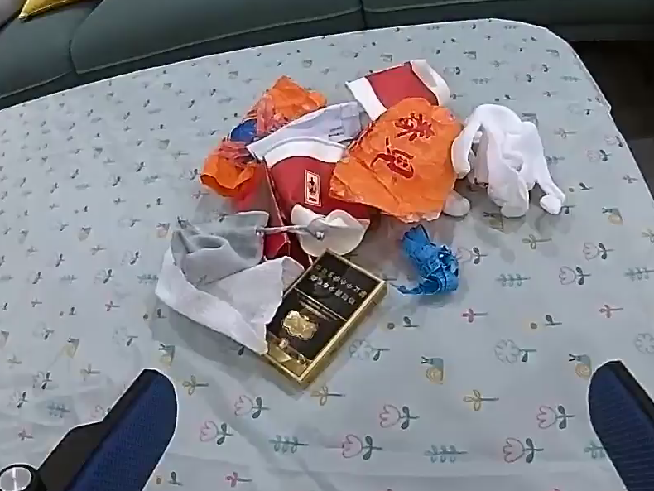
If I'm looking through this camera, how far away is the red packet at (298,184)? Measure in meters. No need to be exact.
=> about 0.38 meters
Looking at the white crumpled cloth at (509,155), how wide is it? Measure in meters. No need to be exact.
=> about 0.10 meters
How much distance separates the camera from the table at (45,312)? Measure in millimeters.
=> about 384 millimeters
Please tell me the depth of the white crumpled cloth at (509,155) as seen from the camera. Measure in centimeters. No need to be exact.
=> about 38 centimeters
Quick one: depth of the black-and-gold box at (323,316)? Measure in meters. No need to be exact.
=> about 0.34 meters
